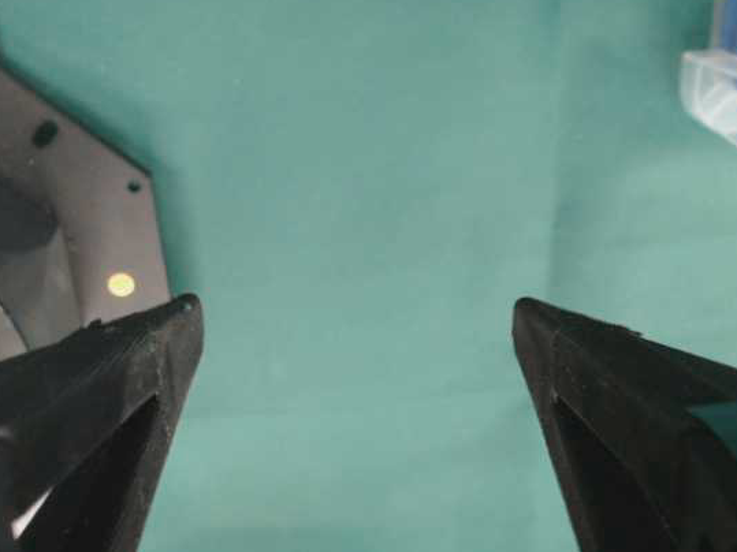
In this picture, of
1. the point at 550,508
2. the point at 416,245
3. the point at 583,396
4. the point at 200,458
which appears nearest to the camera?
the point at 583,396

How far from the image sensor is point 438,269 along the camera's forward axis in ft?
1.35

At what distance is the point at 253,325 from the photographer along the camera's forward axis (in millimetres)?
412

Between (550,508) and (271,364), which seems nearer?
(271,364)

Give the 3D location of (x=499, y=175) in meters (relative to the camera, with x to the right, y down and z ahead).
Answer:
(0.059, -0.045, 0.395)

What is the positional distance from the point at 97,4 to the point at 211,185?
0.09 metres

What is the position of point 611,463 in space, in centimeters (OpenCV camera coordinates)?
(3.8, 2.9, 13.5)

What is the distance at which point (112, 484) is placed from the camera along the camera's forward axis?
0.436 ft

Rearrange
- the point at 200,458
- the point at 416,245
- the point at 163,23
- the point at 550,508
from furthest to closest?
the point at 550,508 → the point at 200,458 → the point at 416,245 → the point at 163,23

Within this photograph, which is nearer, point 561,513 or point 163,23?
point 163,23

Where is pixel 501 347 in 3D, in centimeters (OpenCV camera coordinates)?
(6.6, 3.6, 43.7)

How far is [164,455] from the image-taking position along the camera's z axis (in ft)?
0.48

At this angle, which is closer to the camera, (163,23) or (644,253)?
(163,23)

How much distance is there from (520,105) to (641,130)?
2.33 inches

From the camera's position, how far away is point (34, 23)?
0.34 meters

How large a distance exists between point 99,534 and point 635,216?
0.34 metres

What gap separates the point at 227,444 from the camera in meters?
0.44

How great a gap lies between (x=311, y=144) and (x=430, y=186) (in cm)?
5.8

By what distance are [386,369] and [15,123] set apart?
0.671 ft

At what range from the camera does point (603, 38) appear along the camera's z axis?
373 millimetres

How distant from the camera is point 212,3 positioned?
1.131 ft

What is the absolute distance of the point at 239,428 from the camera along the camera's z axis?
1.435 ft
